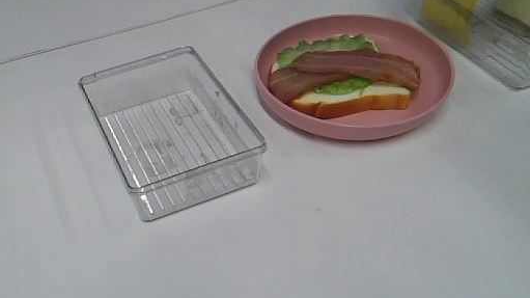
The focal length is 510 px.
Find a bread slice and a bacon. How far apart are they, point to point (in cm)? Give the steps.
Bread slice: pixel (379, 96), depth ~ 53.7 cm
Bacon: pixel (365, 62), depth ~ 55.4 cm
Gap in the image plane ~ 4.1 cm
Depth gap = 55.4 - 53.7 = 1.7 cm
Distance = sqrt(gap in the image plane**2 + depth gap**2) = sqrt(4.1**2 + 1.7**2) = 4.4 cm
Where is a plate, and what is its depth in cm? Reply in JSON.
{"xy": [395, 36], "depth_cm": 60.5}
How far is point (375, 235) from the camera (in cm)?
44.8
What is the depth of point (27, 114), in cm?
59.3
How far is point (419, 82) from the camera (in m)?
0.554
